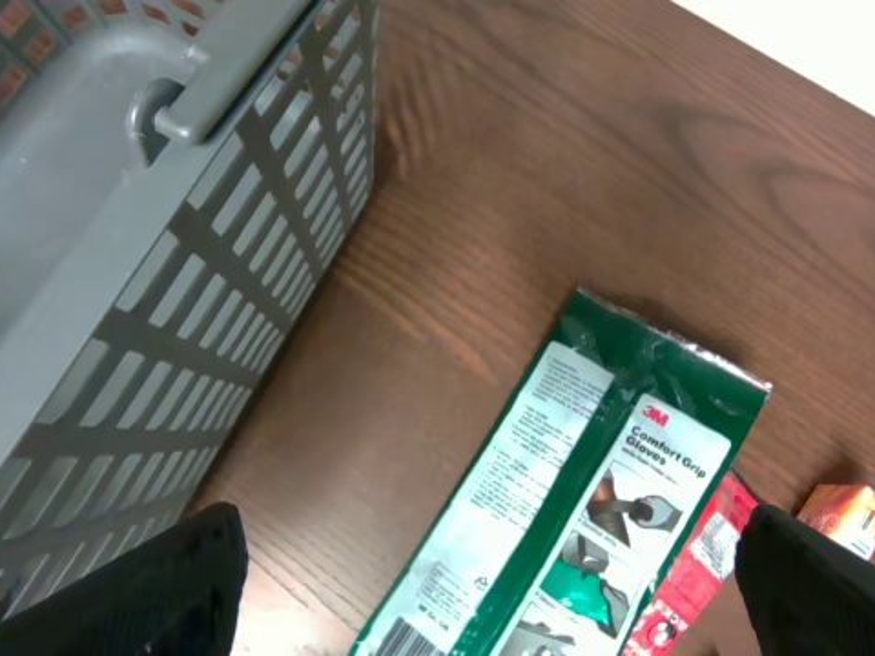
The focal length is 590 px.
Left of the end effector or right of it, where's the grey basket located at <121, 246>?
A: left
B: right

A

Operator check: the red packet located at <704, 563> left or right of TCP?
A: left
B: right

B

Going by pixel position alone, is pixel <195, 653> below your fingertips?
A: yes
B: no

A

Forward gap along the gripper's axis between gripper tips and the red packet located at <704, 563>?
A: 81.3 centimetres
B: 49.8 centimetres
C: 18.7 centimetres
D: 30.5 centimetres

C

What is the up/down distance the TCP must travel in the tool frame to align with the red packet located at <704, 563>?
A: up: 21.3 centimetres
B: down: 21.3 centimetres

B

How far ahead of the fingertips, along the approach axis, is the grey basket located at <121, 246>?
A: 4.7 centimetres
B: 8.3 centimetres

B

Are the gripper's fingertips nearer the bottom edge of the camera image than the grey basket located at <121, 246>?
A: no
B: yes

B

